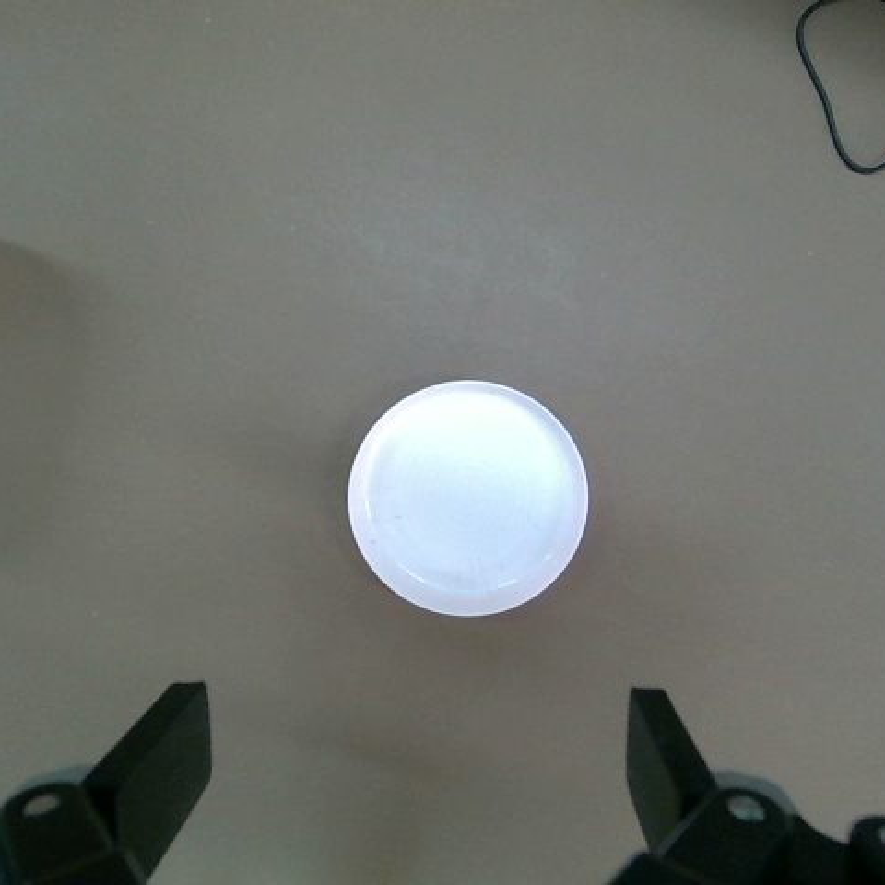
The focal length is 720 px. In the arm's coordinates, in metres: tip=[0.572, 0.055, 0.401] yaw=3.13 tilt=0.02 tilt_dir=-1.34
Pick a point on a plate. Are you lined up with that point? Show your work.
Plate: at (465, 478)
Spot straight below the gripper: (456, 472)
Gap right in the image ~ 0.007 m
Gap up in the image ~ -0.004 m
Image right, in the arm's axes = (cos(yaw), sin(yaw)) = (cos(3.13), sin(3.13)) = (-1.000, 0.012)
Image up, in the arm's axes = (-sin(yaw), cos(yaw)) = (-0.012, -1.000)
Move = gap right * image right + gap up * image up = 0.007 * (-1.000, 0.012) + (-0.004) * (-0.012, -1.000) = (-0.007, 0.004) m
Goal = tip + move = (0.572, 0.055) + (-0.007, 0.004) = (0.565, 0.059) m
Distance to move = sqrt((-0.007)**2 + 0.004**2) = 0.008 m
Lined up (within 0.02 m)? 0.008 < 0.02, so yes
